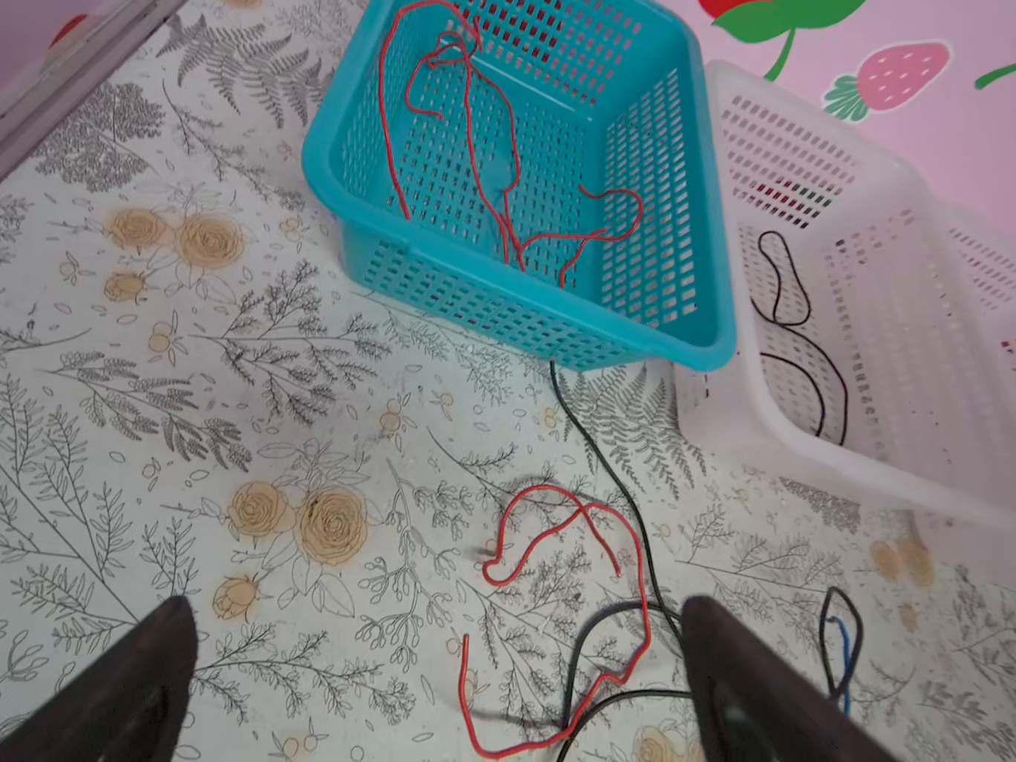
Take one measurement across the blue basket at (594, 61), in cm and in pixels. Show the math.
Actual size ≈ 26.1 cm
Edge pixels: (345, 55), (723, 231)
Size in pixels = √((723 - 345)² + (231 - 55)²) = 417 px
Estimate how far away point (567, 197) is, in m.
0.454
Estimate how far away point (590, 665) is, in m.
0.293
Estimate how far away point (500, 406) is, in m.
0.343
